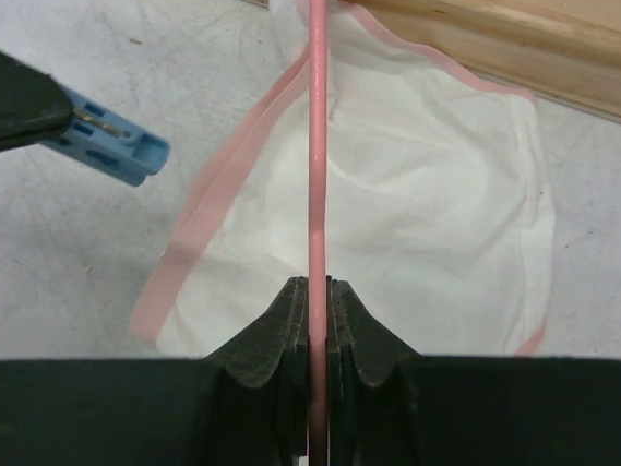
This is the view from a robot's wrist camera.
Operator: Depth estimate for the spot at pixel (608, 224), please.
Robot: 10 in
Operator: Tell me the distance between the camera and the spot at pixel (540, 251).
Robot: 10 in
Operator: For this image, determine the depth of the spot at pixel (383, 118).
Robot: 11 in
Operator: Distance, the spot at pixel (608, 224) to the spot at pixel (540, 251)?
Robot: 2 in
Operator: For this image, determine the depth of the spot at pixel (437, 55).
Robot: 11 in
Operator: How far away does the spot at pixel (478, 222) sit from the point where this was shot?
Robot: 10 in
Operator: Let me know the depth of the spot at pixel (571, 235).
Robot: 10 in
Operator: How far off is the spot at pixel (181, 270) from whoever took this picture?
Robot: 10 in
